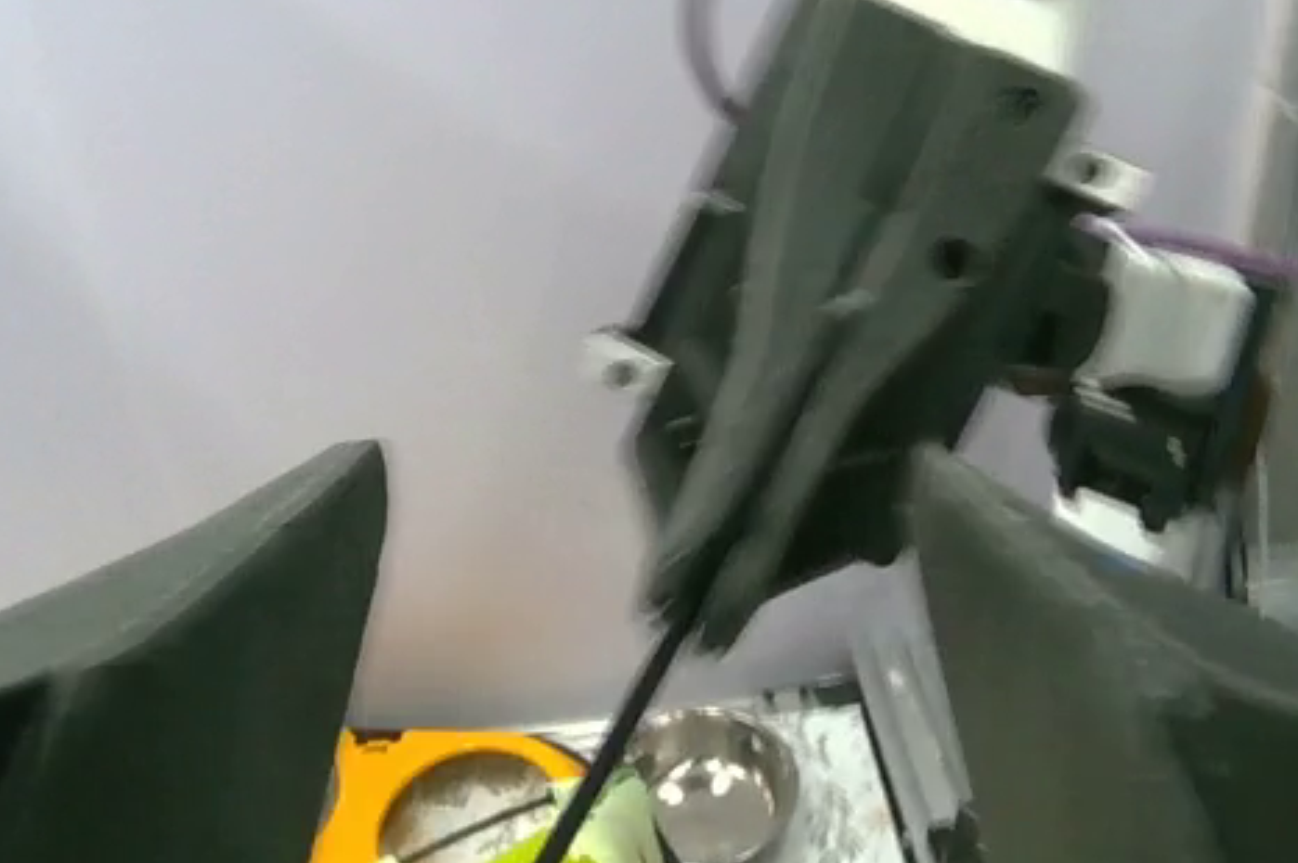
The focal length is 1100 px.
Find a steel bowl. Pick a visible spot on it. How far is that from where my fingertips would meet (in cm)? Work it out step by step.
Where the fingertips would meet: at (647, 473), depth ≈ 14.9 cm
Steel bowl: at (720, 775), depth ≈ 82.1 cm
Forward = object depth - fingertip depth = 82.1 - 14.9 = 67.2 cm
Right of the fingertips ≈ 4.8 cm
Down from the fingertips ≈ 30.9 cm
Total distance = √(forward² + right² + down²) = √(67.2² + 4.8² + 30.9²) = 74.1 cm
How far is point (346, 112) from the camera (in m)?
0.660
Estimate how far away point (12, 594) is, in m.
0.845
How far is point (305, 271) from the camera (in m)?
0.711
